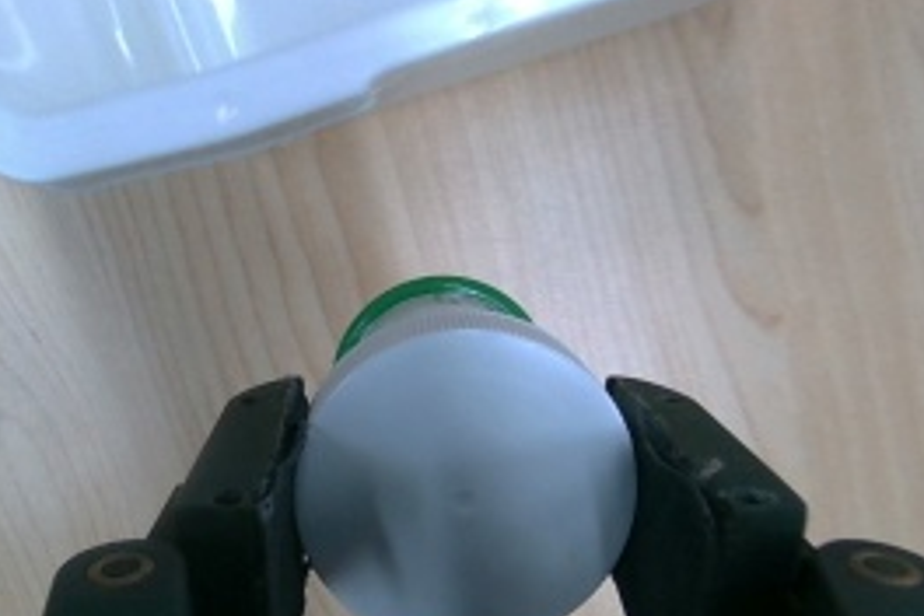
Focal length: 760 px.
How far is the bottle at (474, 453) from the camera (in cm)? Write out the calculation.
True size ≈ 3.9 cm
Endpoints: (335, 594), (572, 356)
Apparent size = √((572 - 335)² + (594 - 356)²) = 336 px
Distance from the camera = focal length · true size / apparent size = 760 · 3.9 / 336 = 8.8 cm
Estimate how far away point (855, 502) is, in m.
0.24
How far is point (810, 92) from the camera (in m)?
0.20
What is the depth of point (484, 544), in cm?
8.8
